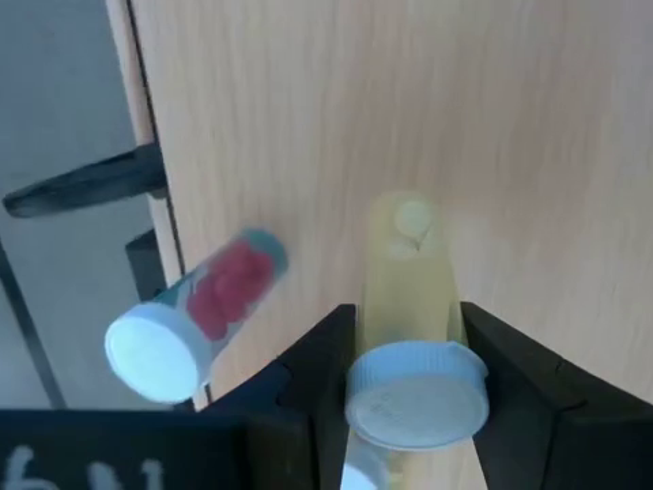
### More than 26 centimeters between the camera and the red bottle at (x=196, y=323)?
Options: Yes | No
No

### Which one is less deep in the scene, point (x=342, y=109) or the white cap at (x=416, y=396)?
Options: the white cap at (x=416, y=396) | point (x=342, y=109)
the white cap at (x=416, y=396)

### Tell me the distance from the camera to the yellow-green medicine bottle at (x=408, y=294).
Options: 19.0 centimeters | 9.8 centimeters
9.8 centimeters

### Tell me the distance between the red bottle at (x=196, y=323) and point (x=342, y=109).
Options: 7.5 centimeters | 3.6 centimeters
7.5 centimeters

